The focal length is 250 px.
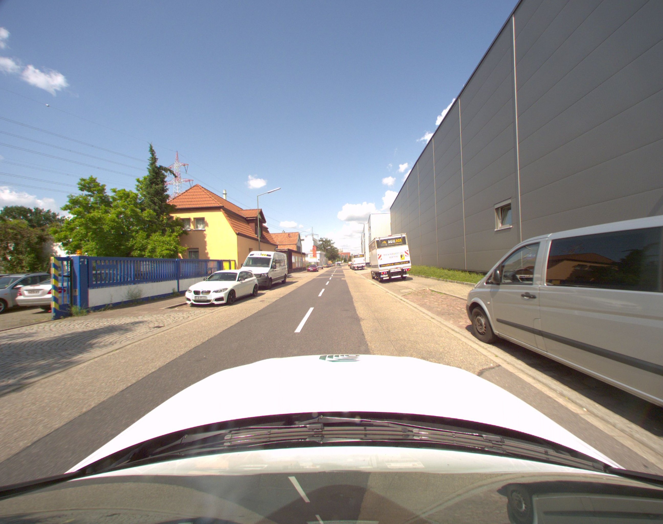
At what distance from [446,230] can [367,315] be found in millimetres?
12958

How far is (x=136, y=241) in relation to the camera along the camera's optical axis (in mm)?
14711

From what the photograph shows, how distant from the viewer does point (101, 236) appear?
532 inches

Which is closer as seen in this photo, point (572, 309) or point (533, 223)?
point (572, 309)

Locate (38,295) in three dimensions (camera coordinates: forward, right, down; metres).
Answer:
(9.08, -10.89, 1.26)

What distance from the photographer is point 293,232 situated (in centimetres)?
6996

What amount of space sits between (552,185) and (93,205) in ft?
80.8

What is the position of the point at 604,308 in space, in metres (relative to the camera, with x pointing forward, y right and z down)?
(2.36, 2.55, 0.45)

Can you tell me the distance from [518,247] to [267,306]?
8036 mm

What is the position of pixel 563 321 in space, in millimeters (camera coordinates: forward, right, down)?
(2790, 2561, 678)

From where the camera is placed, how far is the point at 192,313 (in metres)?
8.54

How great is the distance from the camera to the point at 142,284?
10949 millimetres

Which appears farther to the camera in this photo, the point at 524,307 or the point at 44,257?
the point at 44,257

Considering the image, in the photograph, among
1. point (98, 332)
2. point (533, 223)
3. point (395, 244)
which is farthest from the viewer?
point (395, 244)

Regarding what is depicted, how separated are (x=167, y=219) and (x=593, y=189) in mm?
22116

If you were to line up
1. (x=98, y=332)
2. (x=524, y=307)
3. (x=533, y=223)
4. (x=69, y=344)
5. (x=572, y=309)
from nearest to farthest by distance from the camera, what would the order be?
1. (x=572, y=309)
2. (x=524, y=307)
3. (x=69, y=344)
4. (x=98, y=332)
5. (x=533, y=223)

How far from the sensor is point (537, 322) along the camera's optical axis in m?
3.20

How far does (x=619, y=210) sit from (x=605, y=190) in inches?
25.5

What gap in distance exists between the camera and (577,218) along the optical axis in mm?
7249

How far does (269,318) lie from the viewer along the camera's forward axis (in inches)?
280

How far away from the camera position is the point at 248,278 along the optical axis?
1231 cm

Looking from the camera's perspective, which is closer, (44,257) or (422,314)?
(422,314)

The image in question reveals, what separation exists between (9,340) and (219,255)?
14.3 metres
